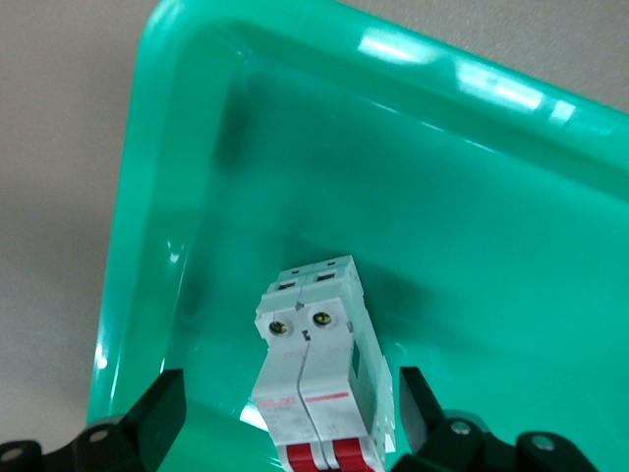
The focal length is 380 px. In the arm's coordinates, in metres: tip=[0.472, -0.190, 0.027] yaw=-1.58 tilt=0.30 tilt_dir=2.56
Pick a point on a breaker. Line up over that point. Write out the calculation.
Breaker: pixel (321, 395)
Where the gripper would land: (291, 376)
Offset right in the image ≈ 0.018 m
Offset up in the image ≈ 0.019 m, ignoring height (the point only appears below the landing spot because of the viewpoint)
Image right, in the arm's axes = (cos(yaw), sin(yaw)) = (cos(-1.58), sin(-1.58)) = (-0.009, -1.000)
Image up, in the arm's axes = (-sin(yaw), cos(yaw)) = (1.000, -0.009)
Move = offset right × image right + offset up × image up = 0.018 × (-0.009, -1.000) + 0.019 × (1.000, -0.009) = (0.019, -0.018) m
Target = tip + move = (0.472, -0.190) + (0.019, -0.018) = (0.491, -0.208) m
Length of the move = √(0.019² + (-0.018)²) = 0.026 m
Lined up before the move (within 0.02 m)? 0.026 ≥ 0.02, so no
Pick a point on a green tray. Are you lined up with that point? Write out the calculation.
Green tray: pixel (302, 132)
Where the gripper would land: (291, 376)
Offset right in the image ≈ 0.000 m
Offset up in the image ≈ 0.098 m
Image right, in the arm's axes = (cos(yaw), sin(yaw)) = (cos(-1.58), sin(-1.58)) = (-0.009, -1.000)
Image up, in the arm's axes = (-sin(yaw), cos(yaw)) = (1.000, -0.009)
Move = offset right × image right + offset up × image up = 0.000 × (-0.009, -1.000) + 0.098 × (1.000, -0.009) = (0.098, -0.001) m
Target = tip + move = (0.472, -0.190) + (0.098, -0.001) = (0.570, -0.191) m
Length of the move = √(0.098² + (-0.001)²) = 0.098 m
Lined up (within 0.02 m)? 0.098 ≥ 0.02, so no
